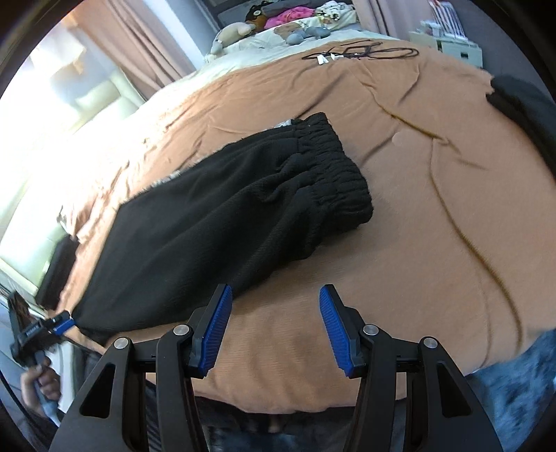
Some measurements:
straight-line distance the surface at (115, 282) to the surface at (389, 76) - 61.3 cm.
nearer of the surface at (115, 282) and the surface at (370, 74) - The surface at (115, 282).
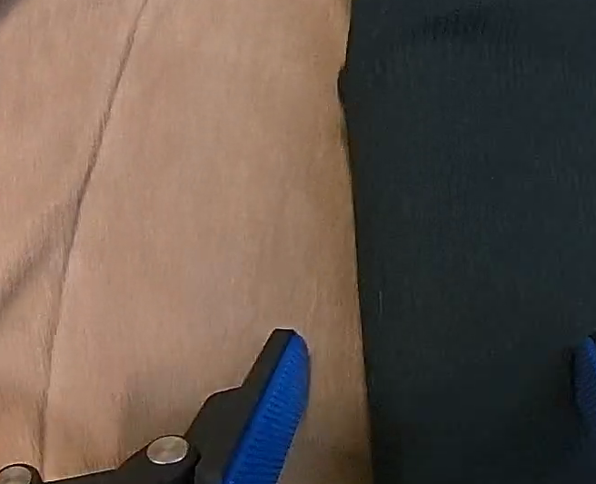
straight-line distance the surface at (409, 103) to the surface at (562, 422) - 8.8 cm.
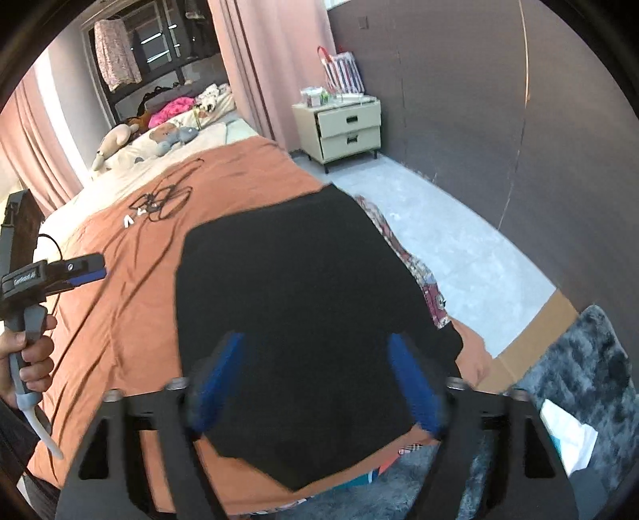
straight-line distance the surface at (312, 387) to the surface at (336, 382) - 2.8 cm.
